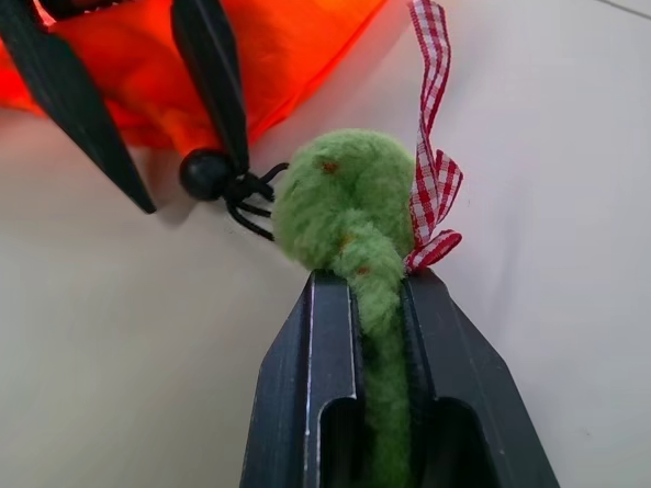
What's the front-to-back distance from the green fuzzy ball located at (340, 207) to point (266, 122), relative to the camera? Report lengths in centimeters.
~7.2 cm.
Determine the distance from point (266, 122) to the green fuzzy ball located at (340, 207). Report lengths in centimeters.
~8.5 cm.
How far from the camera would you say point (85, 121) is? Report lengths in centimeters.
~12.0 cm.
Tell me whether point (36, 44) is closer to the camera than the red-and-white checked ribbon located at (434, 174).
No.
Depth order question: does point (134, 83) come after point (418, 219) going away from the camera?
Yes.
Point (412, 239) is how far from the camera? Report lengths in centimeters.
~8.5 cm.
I need to know: is point (221, 30) over 30 cm from the camera?
No.
